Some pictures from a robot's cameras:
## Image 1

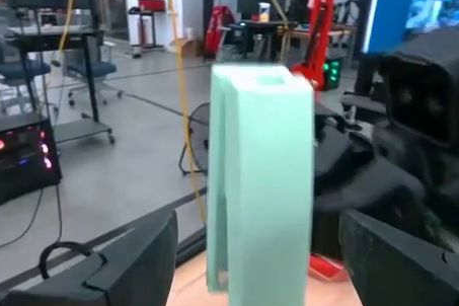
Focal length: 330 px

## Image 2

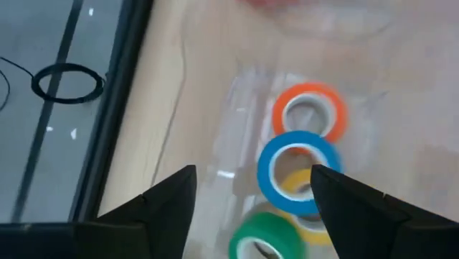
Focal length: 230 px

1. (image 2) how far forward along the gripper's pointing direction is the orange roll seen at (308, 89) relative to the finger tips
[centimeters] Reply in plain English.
I'd say 10.9 cm.
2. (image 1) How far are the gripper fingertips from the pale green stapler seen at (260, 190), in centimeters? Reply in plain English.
Roughly 1.1 cm.
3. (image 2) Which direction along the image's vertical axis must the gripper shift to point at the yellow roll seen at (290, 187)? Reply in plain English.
Should be down.
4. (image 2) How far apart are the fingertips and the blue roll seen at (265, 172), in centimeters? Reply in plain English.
The fingertips are 6.7 cm from the blue roll seen at (265, 172).
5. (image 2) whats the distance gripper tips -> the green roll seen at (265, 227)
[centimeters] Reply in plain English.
It's 9.2 cm.
